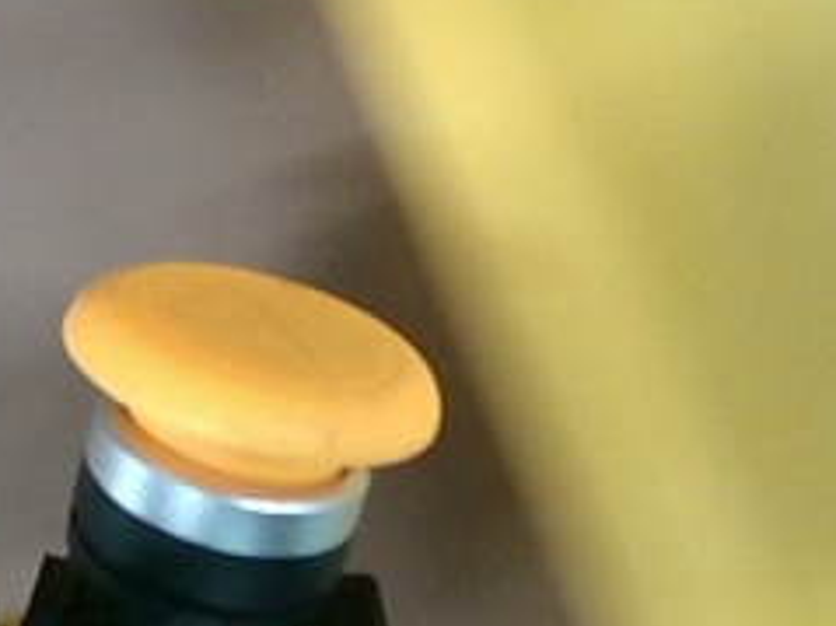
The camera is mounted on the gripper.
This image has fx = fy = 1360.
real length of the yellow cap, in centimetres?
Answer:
3.8
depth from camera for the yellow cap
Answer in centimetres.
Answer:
12.6
